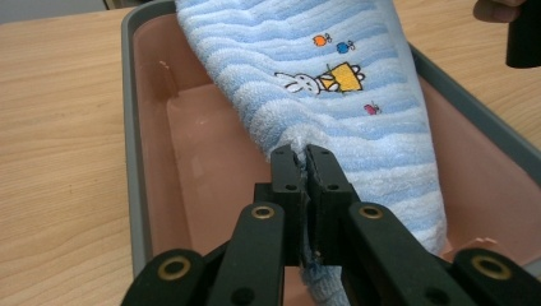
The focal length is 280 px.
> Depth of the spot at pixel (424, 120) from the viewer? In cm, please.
17.0 cm.
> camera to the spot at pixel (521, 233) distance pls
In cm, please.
14.8 cm.
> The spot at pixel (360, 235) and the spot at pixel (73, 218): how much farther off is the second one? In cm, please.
13.9 cm.
